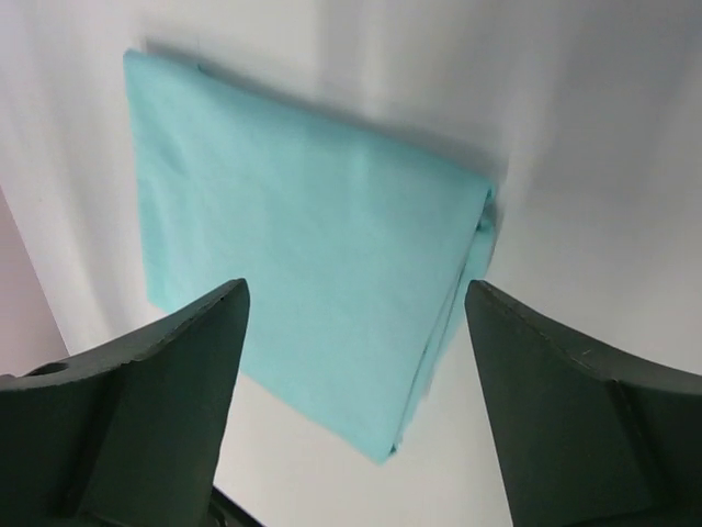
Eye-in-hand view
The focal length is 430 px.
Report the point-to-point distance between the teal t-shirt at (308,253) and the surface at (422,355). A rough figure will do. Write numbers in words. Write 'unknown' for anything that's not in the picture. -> Nine centimetres
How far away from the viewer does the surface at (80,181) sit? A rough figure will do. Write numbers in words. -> Forty centimetres
